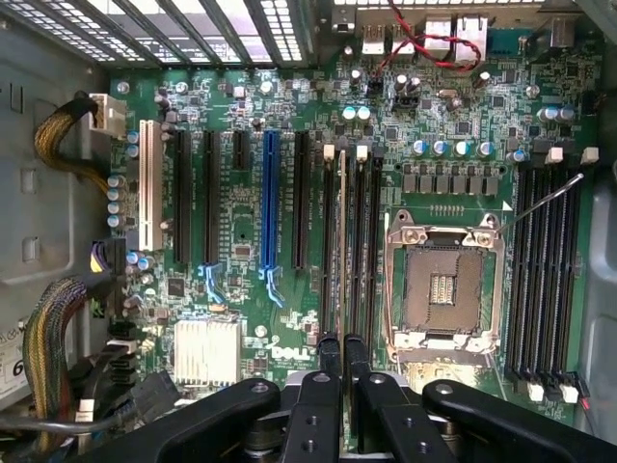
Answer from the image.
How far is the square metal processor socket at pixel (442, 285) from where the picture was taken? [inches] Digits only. 9.9
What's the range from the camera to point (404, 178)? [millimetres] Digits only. 244
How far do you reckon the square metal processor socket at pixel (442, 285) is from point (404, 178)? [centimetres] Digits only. 7.5
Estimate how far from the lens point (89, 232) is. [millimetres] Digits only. 254
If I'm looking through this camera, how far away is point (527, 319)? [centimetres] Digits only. 24.5
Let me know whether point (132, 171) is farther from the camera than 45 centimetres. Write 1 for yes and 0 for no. 0
